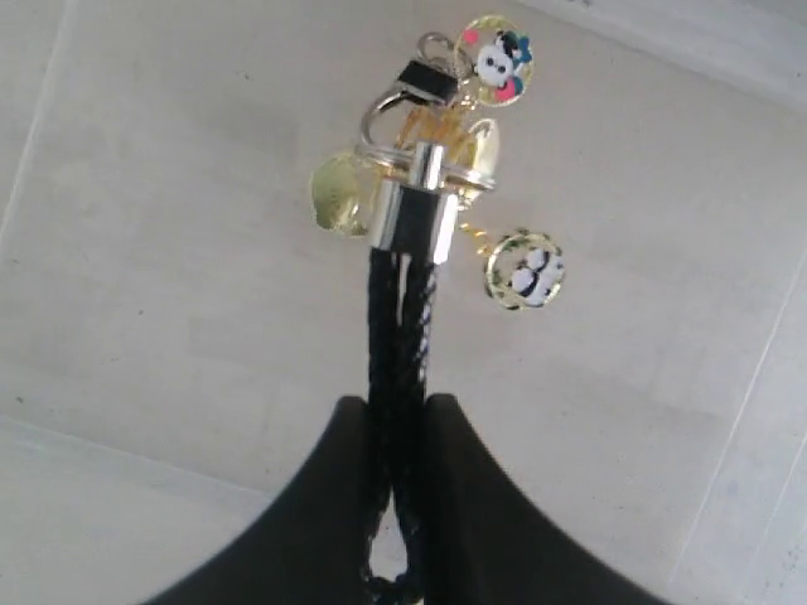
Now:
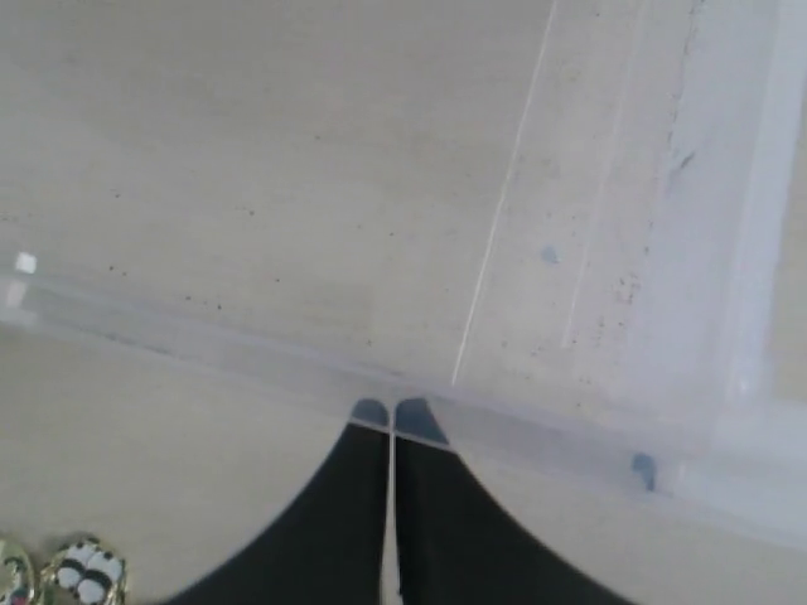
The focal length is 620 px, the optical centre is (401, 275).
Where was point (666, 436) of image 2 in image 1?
out of view
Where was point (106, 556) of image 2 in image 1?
out of view
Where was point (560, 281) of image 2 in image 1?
[732, 508]
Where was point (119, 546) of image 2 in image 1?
out of view
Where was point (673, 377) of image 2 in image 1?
out of view
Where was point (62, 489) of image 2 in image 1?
out of view
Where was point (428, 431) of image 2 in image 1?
on the gripper
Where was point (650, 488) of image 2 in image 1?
out of view
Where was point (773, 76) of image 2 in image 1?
out of view
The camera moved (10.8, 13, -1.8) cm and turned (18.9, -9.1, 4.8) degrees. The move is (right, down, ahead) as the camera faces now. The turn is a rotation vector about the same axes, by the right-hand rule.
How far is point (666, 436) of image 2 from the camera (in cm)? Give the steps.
In image 1: out of view, so can't triangulate
Depth ≈ 16.5 cm
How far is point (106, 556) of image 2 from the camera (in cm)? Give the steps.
In image 1: out of view, so can't triangulate
Depth ≈ 16.7 cm
